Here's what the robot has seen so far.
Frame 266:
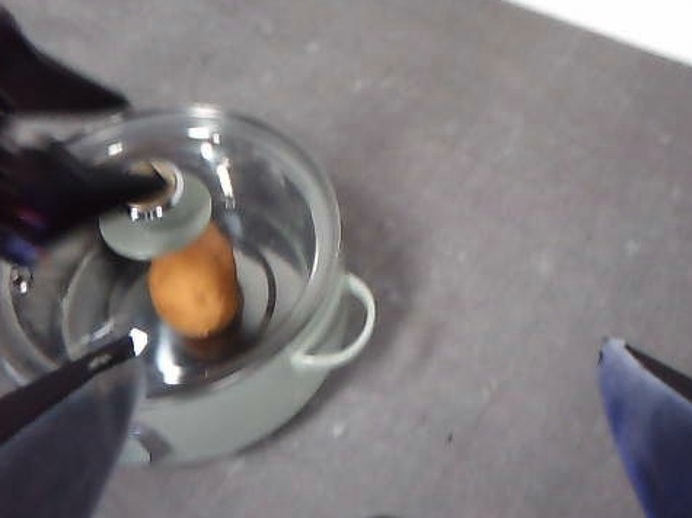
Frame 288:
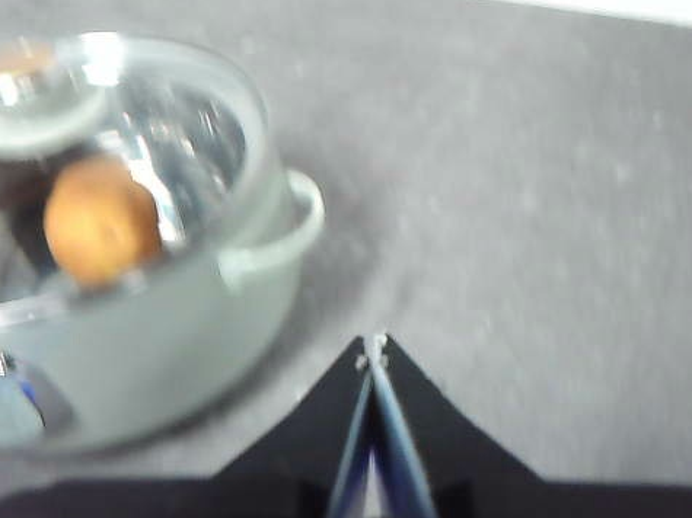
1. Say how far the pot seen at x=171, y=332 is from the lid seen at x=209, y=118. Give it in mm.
162 millimeters
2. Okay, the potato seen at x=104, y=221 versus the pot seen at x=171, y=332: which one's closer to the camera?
The pot
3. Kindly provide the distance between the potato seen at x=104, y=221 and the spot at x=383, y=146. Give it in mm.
268 millimeters
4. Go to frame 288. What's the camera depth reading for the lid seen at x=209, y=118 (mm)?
429 millimeters
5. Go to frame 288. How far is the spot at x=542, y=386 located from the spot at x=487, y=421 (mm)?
43 millimeters
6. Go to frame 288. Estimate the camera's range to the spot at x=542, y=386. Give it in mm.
402 millimeters
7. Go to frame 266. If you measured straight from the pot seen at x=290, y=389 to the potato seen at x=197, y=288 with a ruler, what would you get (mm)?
98 millimeters
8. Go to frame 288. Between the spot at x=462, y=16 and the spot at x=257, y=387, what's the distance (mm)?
501 millimeters
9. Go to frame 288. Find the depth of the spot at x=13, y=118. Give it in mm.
328 millimeters
